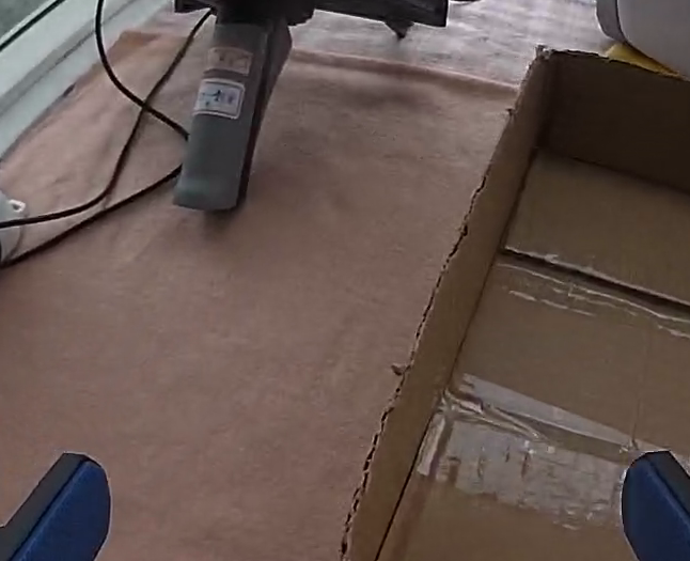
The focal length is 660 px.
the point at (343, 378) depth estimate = 26.4 centimetres
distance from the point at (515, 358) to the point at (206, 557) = 14.3 centimetres
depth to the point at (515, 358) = 26.0 centimetres
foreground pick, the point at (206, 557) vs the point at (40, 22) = the point at (206, 557)
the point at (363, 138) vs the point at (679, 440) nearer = the point at (679, 440)
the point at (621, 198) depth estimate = 31.0 centimetres
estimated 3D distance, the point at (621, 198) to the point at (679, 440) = 13.2 centimetres
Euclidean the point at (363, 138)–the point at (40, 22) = 27.5 centimetres
